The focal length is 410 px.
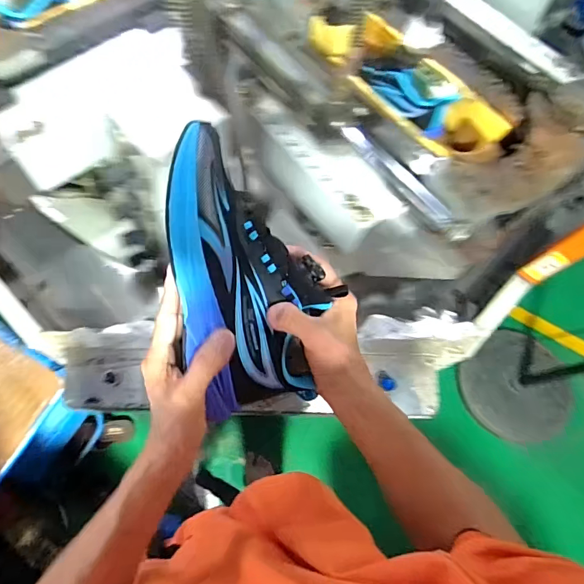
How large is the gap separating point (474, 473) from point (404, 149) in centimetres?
144.6

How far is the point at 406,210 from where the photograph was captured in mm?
681

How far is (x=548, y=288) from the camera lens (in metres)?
1.822

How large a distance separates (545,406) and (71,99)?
5.871 feet

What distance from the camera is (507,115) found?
79.0 cm

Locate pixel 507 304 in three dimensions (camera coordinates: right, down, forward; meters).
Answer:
(0.389, 0.024, 0.828)

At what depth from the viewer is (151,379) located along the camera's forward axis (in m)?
0.334

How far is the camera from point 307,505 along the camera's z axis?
1.367 feet

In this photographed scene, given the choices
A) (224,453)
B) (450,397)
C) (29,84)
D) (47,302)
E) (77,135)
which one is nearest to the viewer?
(29,84)

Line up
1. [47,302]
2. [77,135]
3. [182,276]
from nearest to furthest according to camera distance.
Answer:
[182,276] < [77,135] < [47,302]

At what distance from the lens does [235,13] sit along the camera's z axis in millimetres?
706

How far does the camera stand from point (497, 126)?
0.793 metres

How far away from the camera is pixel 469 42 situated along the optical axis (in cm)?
82.0

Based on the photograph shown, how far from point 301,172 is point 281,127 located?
0.089 metres

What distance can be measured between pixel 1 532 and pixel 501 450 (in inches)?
66.48

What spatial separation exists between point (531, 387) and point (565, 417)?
13.6 centimetres

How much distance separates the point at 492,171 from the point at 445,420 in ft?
4.064

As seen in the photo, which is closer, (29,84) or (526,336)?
(29,84)

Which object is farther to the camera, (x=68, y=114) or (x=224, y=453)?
(x=224, y=453)

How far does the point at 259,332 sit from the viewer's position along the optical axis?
35.5 cm

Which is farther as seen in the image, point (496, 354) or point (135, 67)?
point (496, 354)

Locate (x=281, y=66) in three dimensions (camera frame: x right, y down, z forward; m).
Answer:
(-0.022, -0.361, 0.665)

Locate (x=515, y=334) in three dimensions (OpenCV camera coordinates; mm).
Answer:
(826, 164, 1693)
